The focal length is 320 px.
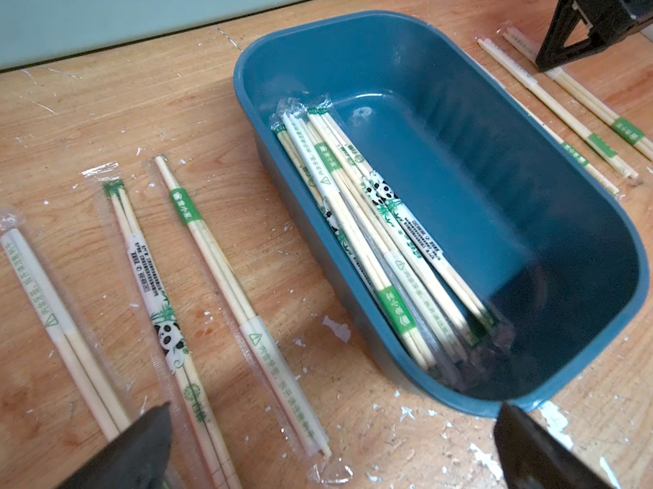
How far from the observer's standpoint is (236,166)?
0.24 m

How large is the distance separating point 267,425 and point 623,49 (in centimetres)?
54.1

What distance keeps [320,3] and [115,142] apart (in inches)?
9.91

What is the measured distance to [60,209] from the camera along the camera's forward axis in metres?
0.21

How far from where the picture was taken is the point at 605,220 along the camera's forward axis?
0.616ft

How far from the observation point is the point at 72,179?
0.722 ft

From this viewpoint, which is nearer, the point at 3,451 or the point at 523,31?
the point at 3,451

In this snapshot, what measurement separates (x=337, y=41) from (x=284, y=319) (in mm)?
192

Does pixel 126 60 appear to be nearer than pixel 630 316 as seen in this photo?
No

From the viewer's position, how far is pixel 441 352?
193 millimetres

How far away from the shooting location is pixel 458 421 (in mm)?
185

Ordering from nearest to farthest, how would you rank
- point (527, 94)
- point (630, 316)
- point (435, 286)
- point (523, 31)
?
point (630, 316)
point (435, 286)
point (527, 94)
point (523, 31)

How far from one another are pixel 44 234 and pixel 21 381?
0.266 ft

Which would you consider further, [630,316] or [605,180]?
[605,180]

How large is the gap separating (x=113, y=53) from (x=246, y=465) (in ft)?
1.03

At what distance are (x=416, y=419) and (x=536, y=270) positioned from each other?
0.13 meters

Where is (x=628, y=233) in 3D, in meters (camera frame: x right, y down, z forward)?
(0.167, -0.006, 0.177)

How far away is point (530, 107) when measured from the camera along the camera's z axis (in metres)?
0.31

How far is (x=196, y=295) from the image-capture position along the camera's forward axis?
0.648ft

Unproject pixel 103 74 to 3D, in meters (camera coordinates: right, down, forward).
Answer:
(-0.182, -0.130, 0.263)

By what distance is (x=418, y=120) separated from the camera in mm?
275

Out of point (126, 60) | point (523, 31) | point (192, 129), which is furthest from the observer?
point (523, 31)

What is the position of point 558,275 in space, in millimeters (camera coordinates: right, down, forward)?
(158, 19, 219)
